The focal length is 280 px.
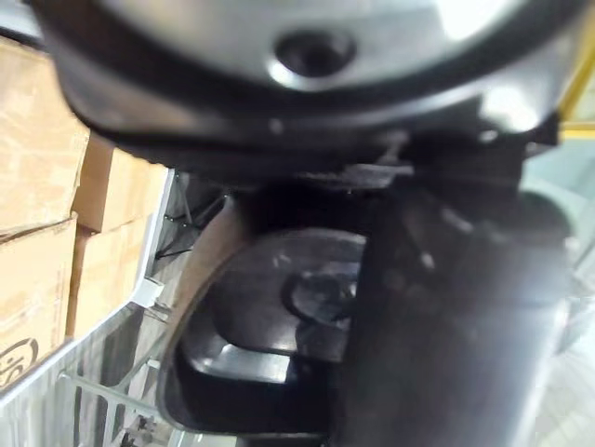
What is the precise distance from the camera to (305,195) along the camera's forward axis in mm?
85

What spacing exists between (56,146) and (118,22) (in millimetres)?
418

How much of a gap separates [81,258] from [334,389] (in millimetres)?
526

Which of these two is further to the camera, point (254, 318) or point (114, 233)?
point (114, 233)

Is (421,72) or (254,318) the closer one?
(421,72)

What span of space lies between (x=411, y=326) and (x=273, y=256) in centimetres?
6.0

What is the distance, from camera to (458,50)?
0.138 feet

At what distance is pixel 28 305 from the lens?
0.40 m

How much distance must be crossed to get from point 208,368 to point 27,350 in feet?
1.69

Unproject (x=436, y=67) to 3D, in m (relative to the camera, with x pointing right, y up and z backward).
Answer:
(0.019, 0.026, -0.043)

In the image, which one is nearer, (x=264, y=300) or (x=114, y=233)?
(x=264, y=300)

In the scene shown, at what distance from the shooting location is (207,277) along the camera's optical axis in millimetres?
80

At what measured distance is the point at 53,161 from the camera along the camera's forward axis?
13.55 inches

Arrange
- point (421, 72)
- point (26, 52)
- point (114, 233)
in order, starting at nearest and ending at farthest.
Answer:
point (421, 72)
point (26, 52)
point (114, 233)

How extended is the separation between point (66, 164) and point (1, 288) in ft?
0.58

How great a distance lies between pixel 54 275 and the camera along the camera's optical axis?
424 millimetres

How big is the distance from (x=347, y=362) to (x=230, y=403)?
0.275 ft

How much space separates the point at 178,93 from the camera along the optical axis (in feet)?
0.17

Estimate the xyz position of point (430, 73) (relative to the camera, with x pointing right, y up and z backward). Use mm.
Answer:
(19, 26, -43)

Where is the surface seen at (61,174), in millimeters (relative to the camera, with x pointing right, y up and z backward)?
(-327, 85, -362)

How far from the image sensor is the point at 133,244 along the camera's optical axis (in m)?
0.61

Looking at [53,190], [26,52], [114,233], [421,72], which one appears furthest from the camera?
[114,233]

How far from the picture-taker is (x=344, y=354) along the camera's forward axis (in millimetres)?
66
